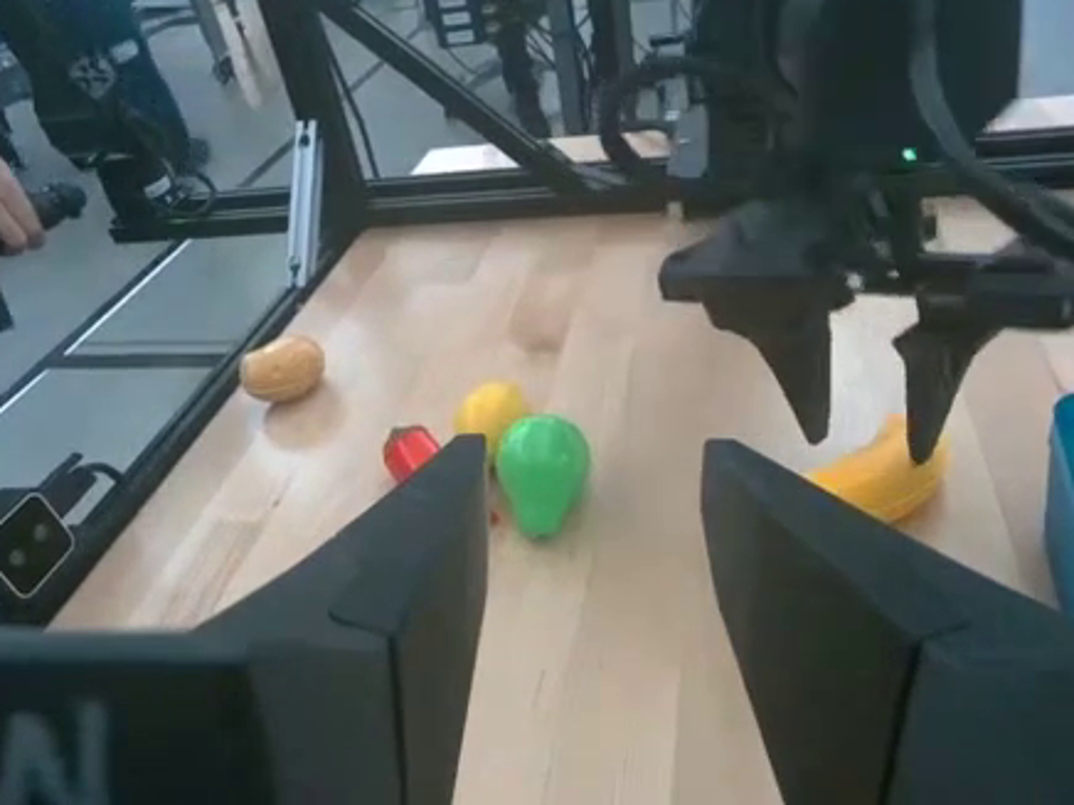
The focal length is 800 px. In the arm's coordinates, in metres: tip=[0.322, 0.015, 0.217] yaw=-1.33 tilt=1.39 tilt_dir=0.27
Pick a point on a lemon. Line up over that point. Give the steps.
Lemon: pixel (498, 404)
Going straight down, the gripper lands: below the image
Error right in the image ≈ -0.053 m
Error up in the image ≈ 0.284 m
Image right, in the arm's axes = (cos(yaw), sin(yaw)) = (cos(-1.33), sin(-1.33)) = (0.238, -0.971)
Image up, in the arm's axes = (-sin(yaw), cos(yaw)) = (0.971, 0.238)
Move = error right × image right + error up × image up = -0.053 × (0.238, -0.971) + 0.284 × (0.971, 0.238) = (0.263, 0.119) m
New position = tip + move = (0.322, 0.015) + (0.263, 0.119) = (0.585, 0.134) m
Length of the move = √(0.263² + 0.119²) = 0.289 m
Lined up before moving (within 0.02 m)? 0.289 ≥ 0.02, so no
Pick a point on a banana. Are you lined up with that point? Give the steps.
Banana: pixel (875, 478)
Going straight down, the gripper lands: below the image
Error right in the image ≈ 0.124 m
Error up in the image ≈ 0.203 m
Image right, in the arm's axes = (cos(yaw), sin(yaw)) = (cos(-1.33), sin(-1.33)) = (0.238, -0.971)
Image up, in the arm's axes = (-sin(yaw), cos(yaw)) = (0.971, 0.238)
Move = error right × image right + error up × image up = 0.124 × (0.238, -0.971) + 0.203 × (0.971, 0.238) = (0.227, -0.072) m
New position = tip + move = (0.322, 0.015) + (0.227, -0.072) = (0.549, -0.057) m
Length of the move = √(0.227² + (-0.072)²) = 0.238 m
Lined up (within 0.02 m)? 0.238 ≥ 0.02, so no
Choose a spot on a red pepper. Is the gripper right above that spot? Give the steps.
Red pepper: pixel (410, 441)
Going straight down, the gripper lands: below the image
Error right in the image ≈ -0.104 m
Error up in the image ≈ 0.275 m
Image right, in the arm's axes = (cos(yaw), sin(yaw)) = (cos(-1.33), sin(-1.33)) = (0.238, -0.971)
Image up, in the arm's axes = (-sin(yaw), cos(yaw)) = (0.971, 0.238)
Move = error right × image right + error up × image up = -0.104 × (0.238, -0.971) + 0.275 × (0.971, 0.238) = (0.242, 0.166) m
New position = tip + move = (0.322, 0.015) + (0.242, 0.166) = (0.564, 0.181) m
Length of the move = √(0.242² + 0.166²) = 0.293 m
Lined up (within 0.02 m)? 0.293 ≥ 0.02, so no
